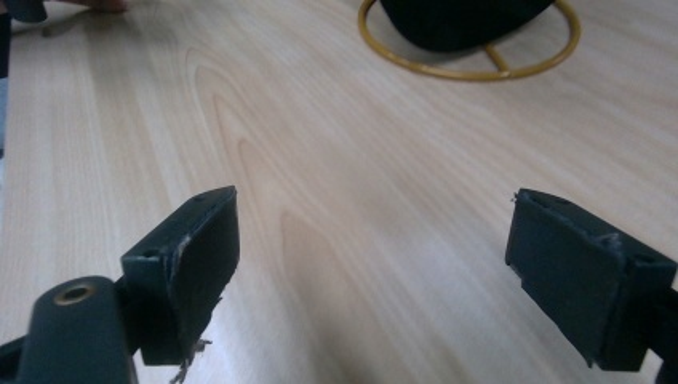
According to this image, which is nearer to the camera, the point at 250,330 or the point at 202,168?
the point at 250,330

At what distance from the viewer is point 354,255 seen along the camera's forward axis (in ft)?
0.498

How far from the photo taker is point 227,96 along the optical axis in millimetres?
225

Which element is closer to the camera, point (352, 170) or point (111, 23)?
point (352, 170)

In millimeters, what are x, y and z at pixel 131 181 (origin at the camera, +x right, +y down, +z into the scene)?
(-110, -5, 185)

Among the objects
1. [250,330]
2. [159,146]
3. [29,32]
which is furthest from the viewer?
[29,32]

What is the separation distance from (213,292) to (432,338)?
86mm

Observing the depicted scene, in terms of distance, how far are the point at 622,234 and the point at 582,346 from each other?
0.080 feet

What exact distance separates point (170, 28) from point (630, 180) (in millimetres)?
331

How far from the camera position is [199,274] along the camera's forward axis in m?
0.074

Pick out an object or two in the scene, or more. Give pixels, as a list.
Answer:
- ring [472,72]

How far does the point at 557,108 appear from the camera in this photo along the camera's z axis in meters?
0.201

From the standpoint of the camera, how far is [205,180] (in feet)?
0.599

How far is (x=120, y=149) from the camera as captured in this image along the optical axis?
0.657 ft

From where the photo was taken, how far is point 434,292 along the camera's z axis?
0.459 ft

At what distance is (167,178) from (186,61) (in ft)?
0.372

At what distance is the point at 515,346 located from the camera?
126 mm

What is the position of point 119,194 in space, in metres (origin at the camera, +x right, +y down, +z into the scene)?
(-0.114, 0.001, 0.180)
